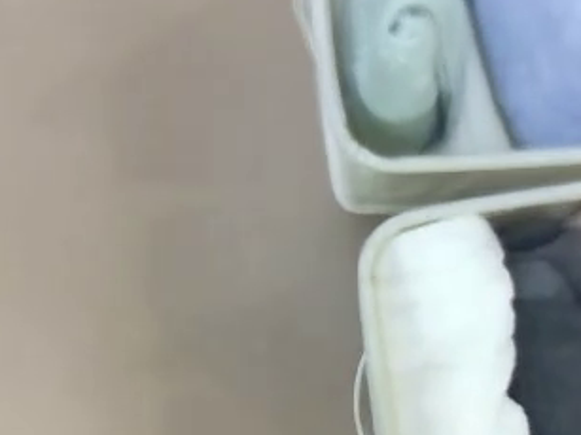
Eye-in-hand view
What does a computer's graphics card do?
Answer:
It processes and produces the images that are shown on the screen.
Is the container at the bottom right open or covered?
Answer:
Open at the top
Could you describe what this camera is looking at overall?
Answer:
The view looks down on a plain beige-brown surface with two pale, round-cornered containers at the right side. The upper one holds soft-looking pale green and blue items, and the lower one holds something white and fluffy beside something dark grey. The picture is a bit blurry, and both containers are cut off by the edge of the frame.
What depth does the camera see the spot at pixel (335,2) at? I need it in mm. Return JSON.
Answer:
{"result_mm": 339}
